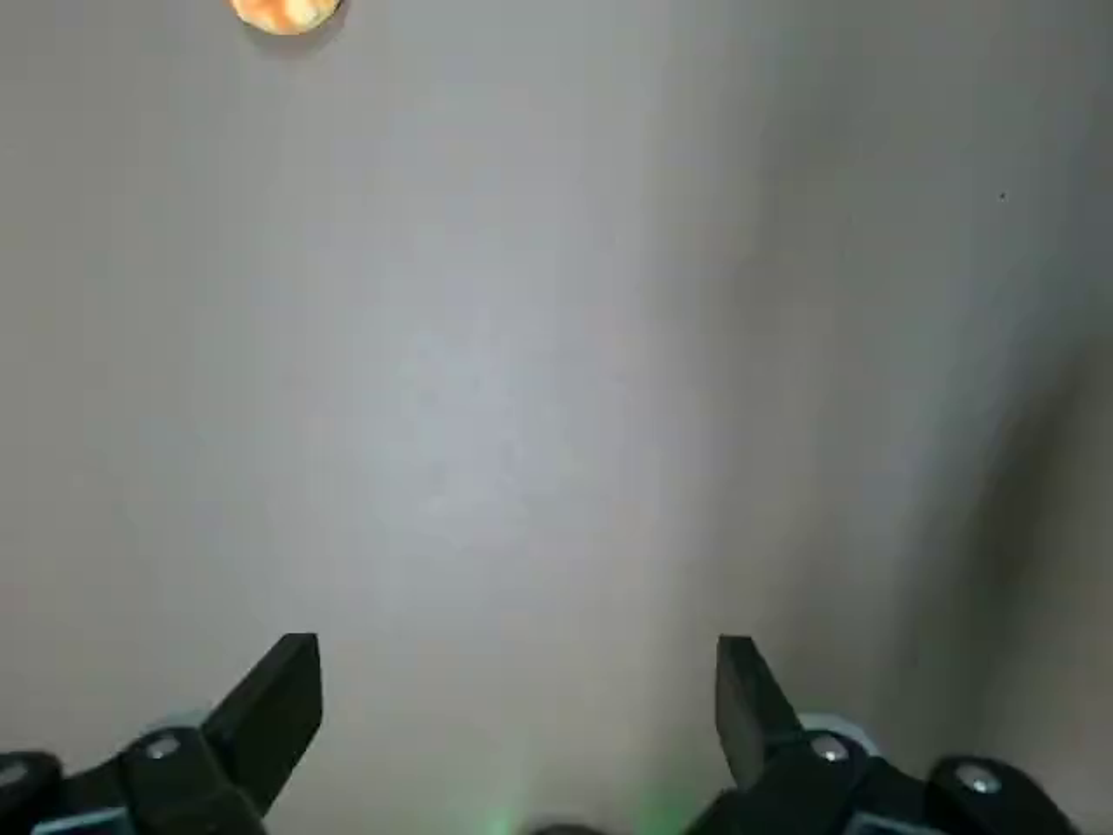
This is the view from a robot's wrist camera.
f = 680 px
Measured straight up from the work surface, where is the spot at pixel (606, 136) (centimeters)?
roughly 0.0 centimeters
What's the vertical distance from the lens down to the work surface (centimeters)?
roughly 56.2 centimeters
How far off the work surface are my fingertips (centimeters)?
roughly 42.4 centimeters
